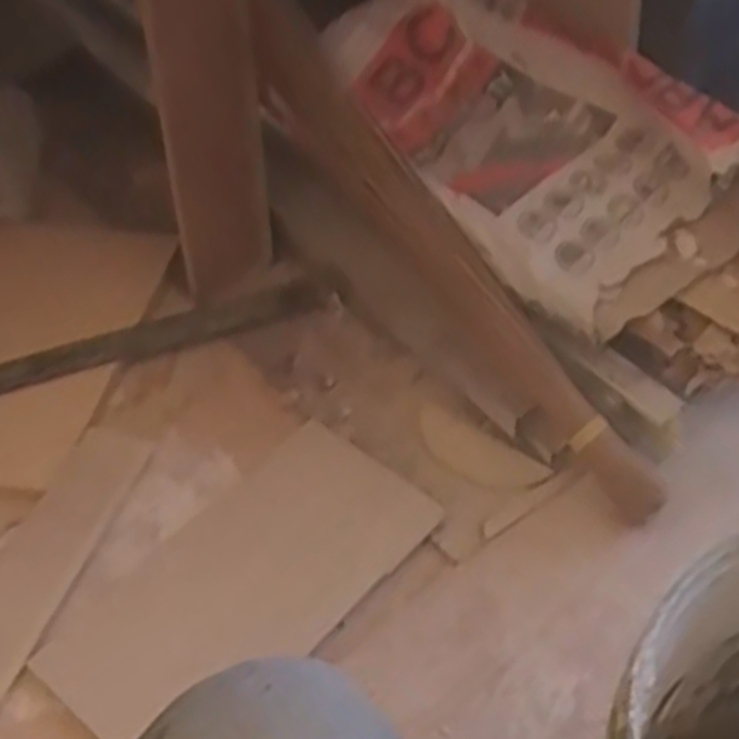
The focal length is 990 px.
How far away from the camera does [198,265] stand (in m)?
1.295

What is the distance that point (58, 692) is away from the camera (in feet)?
2.868

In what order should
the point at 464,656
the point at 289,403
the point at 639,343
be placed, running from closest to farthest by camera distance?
the point at 464,656 < the point at 639,343 < the point at 289,403

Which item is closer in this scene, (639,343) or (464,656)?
(464,656)

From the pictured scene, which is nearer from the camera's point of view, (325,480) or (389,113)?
(325,480)

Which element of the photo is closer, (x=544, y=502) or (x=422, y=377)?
(x=544, y=502)

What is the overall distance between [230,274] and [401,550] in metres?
0.522

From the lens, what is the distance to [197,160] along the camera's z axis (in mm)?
1175

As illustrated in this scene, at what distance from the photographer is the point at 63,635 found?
2.923 ft

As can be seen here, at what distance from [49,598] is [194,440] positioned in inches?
8.53

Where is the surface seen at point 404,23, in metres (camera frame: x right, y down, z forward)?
(0.041, -0.404, 1.155)

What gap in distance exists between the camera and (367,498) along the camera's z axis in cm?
99.5

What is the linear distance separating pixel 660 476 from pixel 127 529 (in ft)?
1.721

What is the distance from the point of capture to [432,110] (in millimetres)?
1167

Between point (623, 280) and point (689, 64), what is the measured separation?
25.4 cm

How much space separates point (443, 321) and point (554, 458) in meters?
0.205

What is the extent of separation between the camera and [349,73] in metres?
1.135

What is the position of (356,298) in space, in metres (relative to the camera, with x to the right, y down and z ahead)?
(-0.016, -0.089, 1.252)

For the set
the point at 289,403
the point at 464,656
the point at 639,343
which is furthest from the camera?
the point at 289,403

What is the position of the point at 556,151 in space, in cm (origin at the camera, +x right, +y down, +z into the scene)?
(19.8, -23.2, 105.7)

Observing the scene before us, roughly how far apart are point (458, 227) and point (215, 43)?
0.331 meters

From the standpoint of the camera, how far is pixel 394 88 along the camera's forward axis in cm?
115.8

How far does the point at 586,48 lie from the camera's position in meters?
1.096
